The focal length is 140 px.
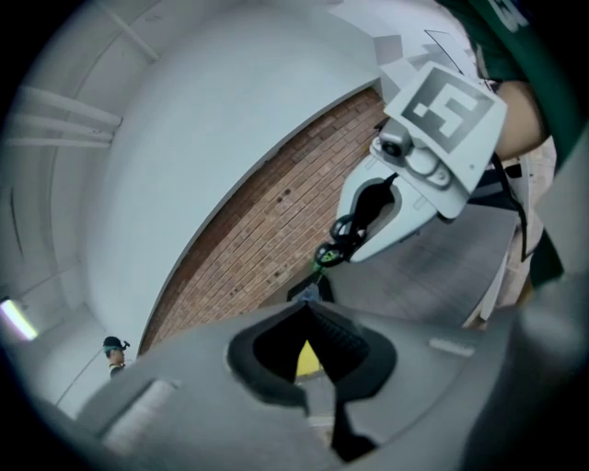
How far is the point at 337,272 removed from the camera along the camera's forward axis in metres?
0.650

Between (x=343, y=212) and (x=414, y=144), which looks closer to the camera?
(x=414, y=144)

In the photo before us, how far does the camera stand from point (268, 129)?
0.661 m

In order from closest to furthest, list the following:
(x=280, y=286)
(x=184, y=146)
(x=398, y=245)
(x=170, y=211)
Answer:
(x=398, y=245)
(x=184, y=146)
(x=170, y=211)
(x=280, y=286)

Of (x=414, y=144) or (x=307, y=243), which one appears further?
(x=307, y=243)

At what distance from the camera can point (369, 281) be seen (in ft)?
1.544

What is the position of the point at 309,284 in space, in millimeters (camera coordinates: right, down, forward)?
(46, 234, 603)

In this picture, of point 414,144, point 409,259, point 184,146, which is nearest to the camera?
point 414,144

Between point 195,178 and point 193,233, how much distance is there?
0.343 m

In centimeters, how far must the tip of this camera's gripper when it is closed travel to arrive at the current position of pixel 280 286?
99.9

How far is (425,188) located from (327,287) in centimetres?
55.7

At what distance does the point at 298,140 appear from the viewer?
31.82 inches

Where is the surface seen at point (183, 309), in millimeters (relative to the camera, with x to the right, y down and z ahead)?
(-1146, 760, 1034)

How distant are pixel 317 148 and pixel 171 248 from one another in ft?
3.983

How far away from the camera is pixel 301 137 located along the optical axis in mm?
805

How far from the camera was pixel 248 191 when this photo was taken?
859mm

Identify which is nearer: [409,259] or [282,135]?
[409,259]

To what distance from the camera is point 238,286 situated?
100.6 centimetres

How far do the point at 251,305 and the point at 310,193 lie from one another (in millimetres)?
1006

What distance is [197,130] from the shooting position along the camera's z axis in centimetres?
61.6

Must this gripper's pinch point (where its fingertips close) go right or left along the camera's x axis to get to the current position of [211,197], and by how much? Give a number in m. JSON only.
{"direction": "left", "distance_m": 0.525}

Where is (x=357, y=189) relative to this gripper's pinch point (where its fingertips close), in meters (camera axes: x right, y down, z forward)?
(0.057, -0.102, 0.036)

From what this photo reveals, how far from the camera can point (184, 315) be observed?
41.35 inches

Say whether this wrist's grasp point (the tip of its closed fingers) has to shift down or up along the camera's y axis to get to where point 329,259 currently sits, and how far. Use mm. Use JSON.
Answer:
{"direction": "up", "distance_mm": 26}

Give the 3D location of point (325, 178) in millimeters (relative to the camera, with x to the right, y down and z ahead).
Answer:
(171, -359, 878)

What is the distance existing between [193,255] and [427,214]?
4.144 ft

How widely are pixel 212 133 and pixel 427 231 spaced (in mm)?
1174
